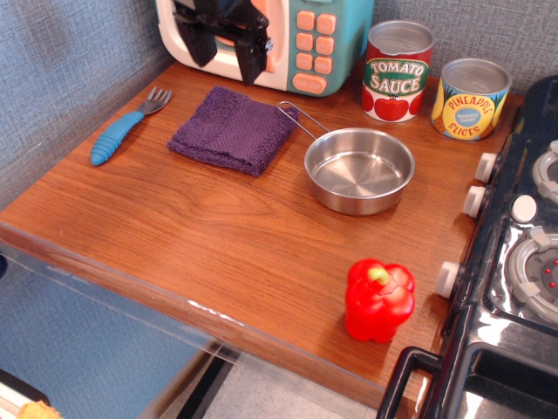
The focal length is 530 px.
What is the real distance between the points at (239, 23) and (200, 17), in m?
0.057
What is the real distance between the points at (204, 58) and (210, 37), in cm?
2.0
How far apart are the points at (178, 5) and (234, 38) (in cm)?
6.3
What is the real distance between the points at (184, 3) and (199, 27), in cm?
2.5
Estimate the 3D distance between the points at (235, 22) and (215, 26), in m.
0.035
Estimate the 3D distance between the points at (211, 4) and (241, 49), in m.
0.041
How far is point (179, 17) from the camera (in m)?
0.457
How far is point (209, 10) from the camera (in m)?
0.426
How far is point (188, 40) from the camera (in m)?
0.471
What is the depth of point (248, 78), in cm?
46.3
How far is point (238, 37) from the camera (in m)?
0.441
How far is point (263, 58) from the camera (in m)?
0.466
